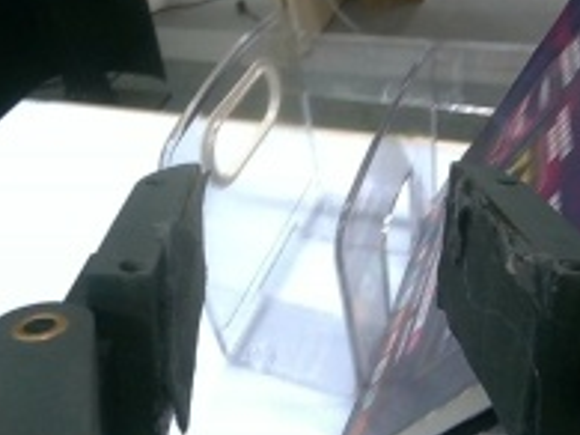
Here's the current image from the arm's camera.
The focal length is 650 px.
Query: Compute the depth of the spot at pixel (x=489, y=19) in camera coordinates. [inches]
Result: 71.8 inches
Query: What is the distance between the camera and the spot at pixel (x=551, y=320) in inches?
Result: 2.7 inches
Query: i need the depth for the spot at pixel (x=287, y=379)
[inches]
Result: 13.8 inches
